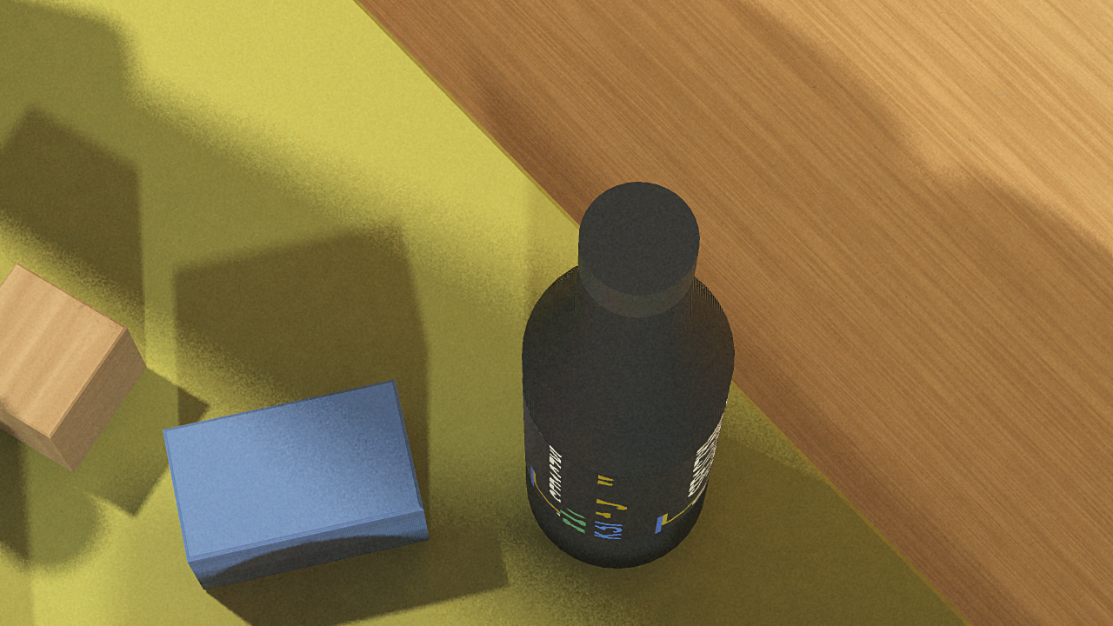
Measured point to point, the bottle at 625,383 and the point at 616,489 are 6.8 centimeters apart.
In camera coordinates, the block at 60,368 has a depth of 81.7 centimeters.
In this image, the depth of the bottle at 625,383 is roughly 68.4 centimeters.
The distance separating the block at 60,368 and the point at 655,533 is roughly 19.7 centimeters.
